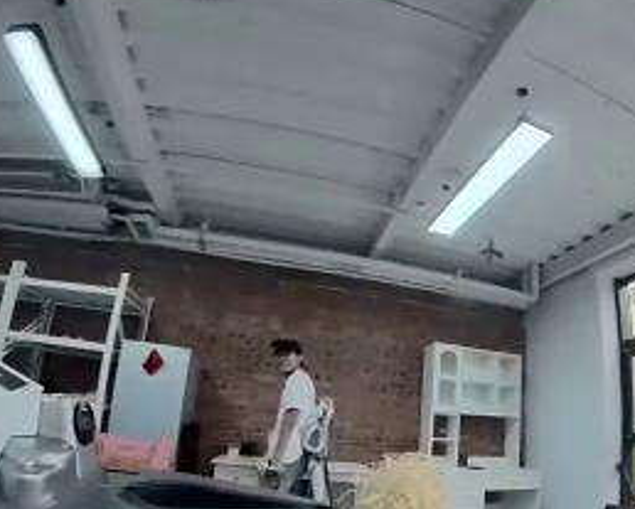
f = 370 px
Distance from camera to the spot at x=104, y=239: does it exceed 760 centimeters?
no
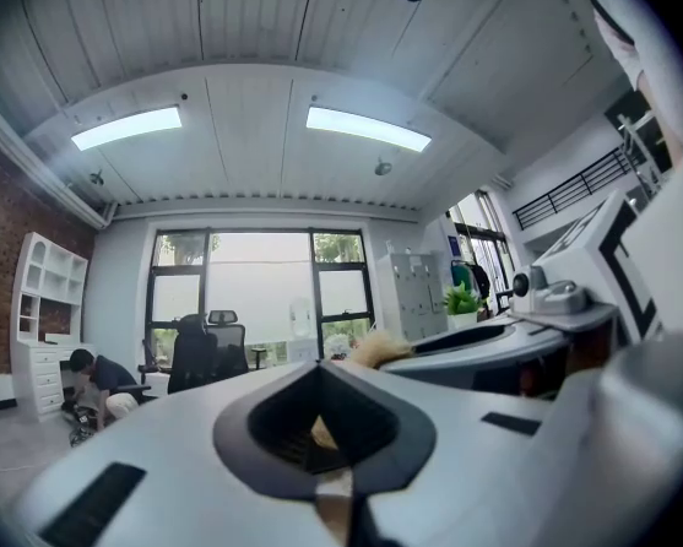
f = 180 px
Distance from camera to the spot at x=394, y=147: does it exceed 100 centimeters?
yes
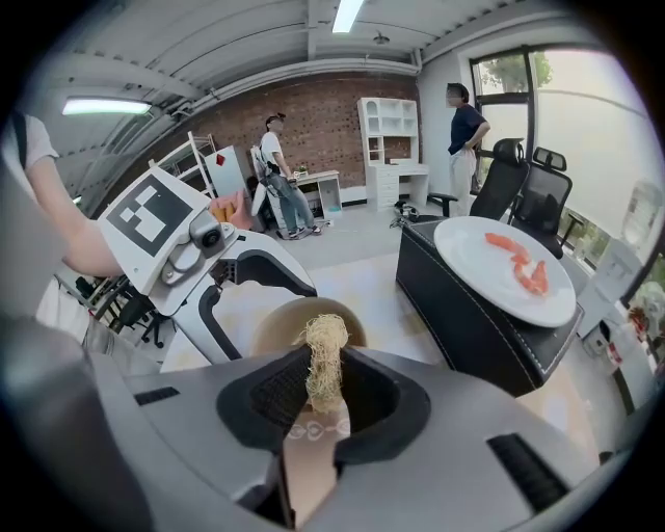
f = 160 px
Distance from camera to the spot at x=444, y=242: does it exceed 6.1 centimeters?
yes
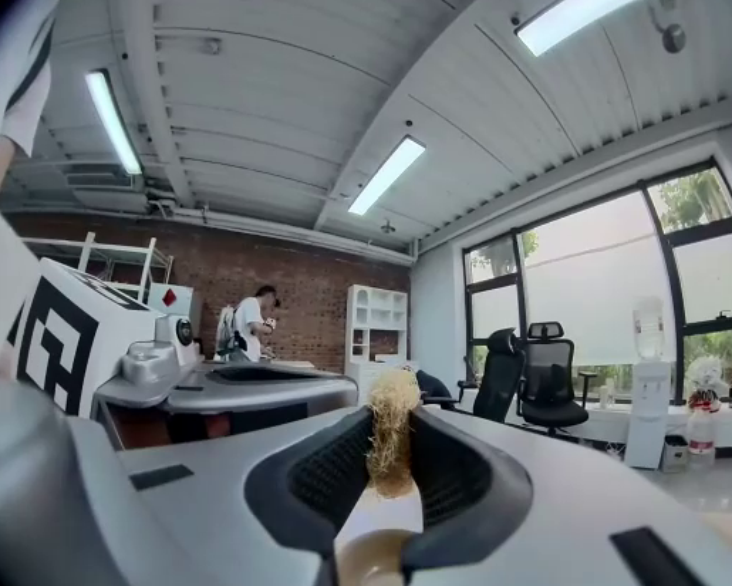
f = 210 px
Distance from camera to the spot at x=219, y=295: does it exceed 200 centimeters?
yes
